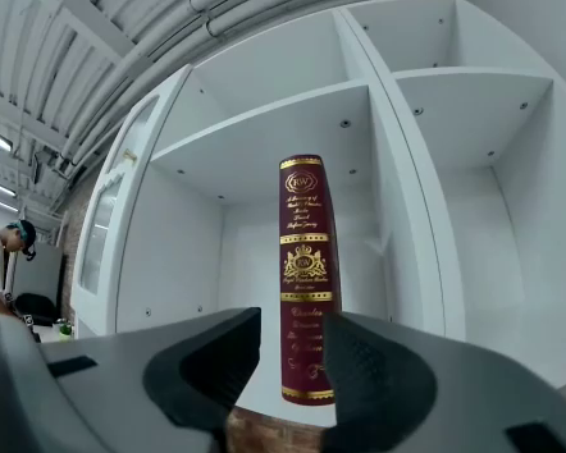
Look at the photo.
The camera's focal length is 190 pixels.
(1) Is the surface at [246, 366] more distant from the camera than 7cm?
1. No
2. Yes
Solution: 2
